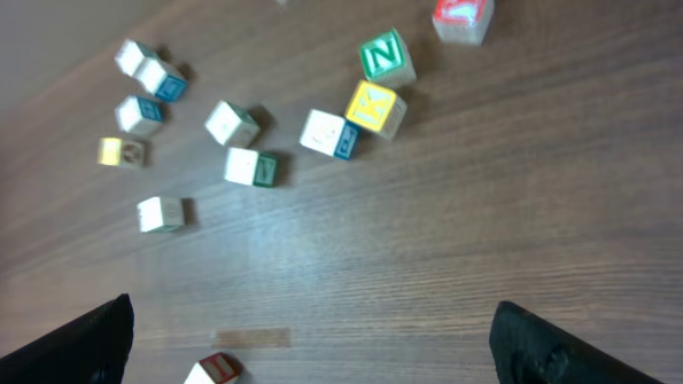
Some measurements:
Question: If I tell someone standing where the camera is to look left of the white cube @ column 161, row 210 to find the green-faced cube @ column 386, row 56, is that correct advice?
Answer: no

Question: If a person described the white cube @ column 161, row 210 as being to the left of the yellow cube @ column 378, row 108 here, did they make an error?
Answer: no

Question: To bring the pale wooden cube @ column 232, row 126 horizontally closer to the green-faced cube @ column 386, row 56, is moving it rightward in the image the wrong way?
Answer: no

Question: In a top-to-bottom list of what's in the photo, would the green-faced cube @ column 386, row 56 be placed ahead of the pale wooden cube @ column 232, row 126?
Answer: yes

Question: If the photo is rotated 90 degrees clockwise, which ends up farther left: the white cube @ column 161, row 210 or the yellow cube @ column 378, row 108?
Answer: the white cube

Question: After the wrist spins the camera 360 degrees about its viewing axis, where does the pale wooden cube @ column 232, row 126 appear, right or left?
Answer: left

